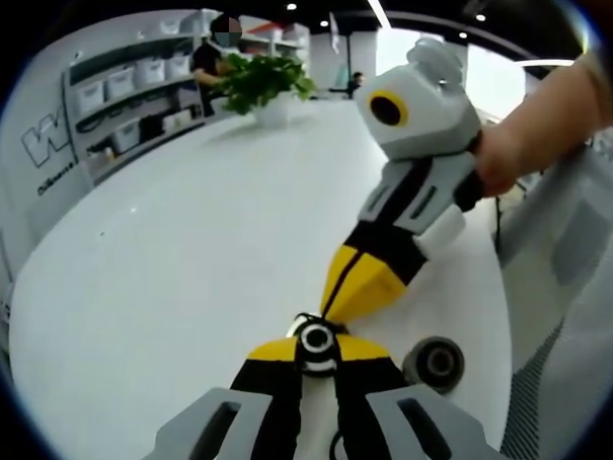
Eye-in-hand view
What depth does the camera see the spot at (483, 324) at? 121 mm
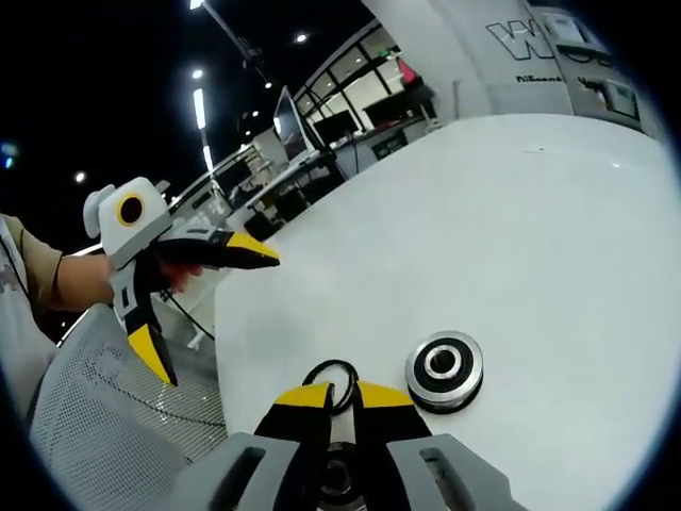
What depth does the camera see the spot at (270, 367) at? 183 mm
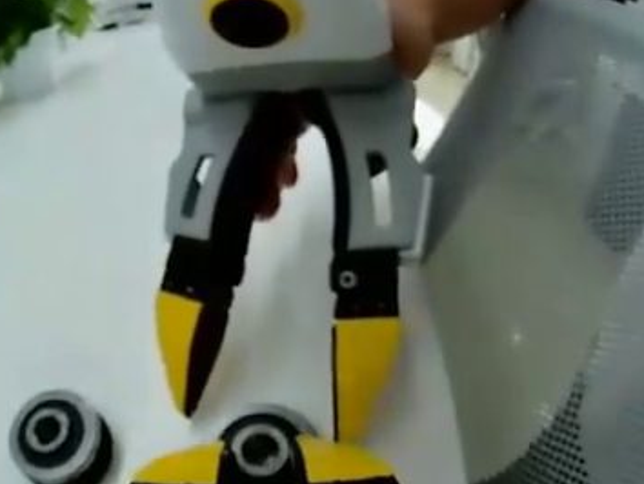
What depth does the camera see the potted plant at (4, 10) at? 413 mm
